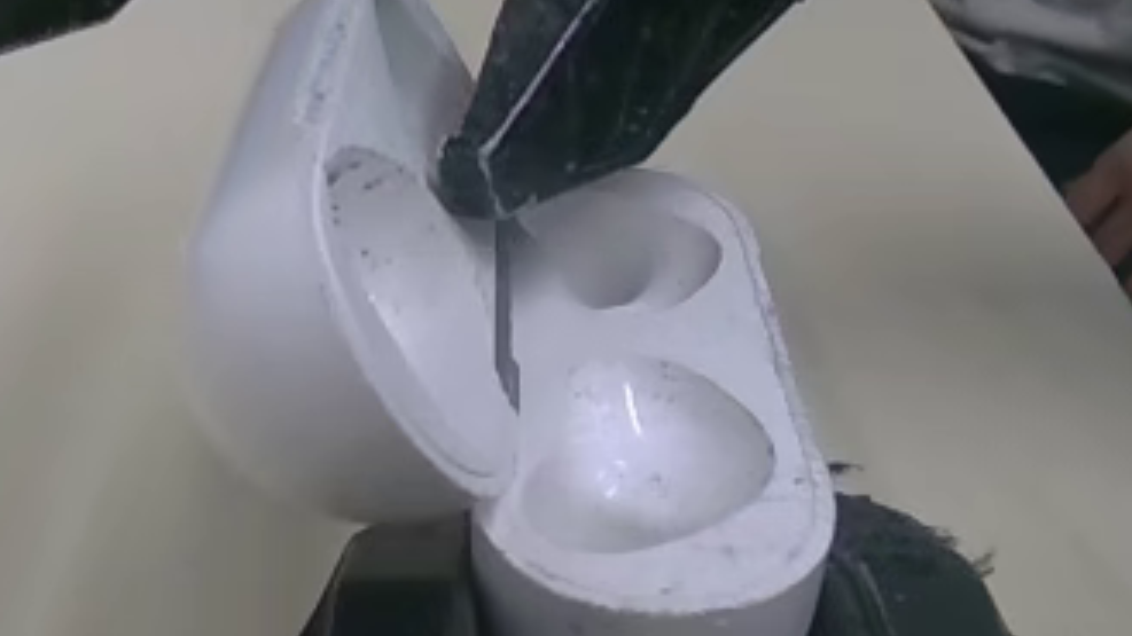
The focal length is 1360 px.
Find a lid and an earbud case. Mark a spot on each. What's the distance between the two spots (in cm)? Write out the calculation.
Lid: at (342, 328), depth ~ 7.3 cm
Earbud case: at (645, 503), depth ~ 7.7 cm
Gap across the image ~ 1.9 cm
Depth gap = 7.7 - 7.3 = 0.4 cm
Straight-line distance = sqrt(gap across the image**2 + depth gap**2) = sqrt(1.9**2 + 0.4**2) = 1.9 cm
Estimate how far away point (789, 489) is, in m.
0.076
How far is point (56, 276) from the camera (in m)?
0.298
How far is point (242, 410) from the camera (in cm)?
7.7
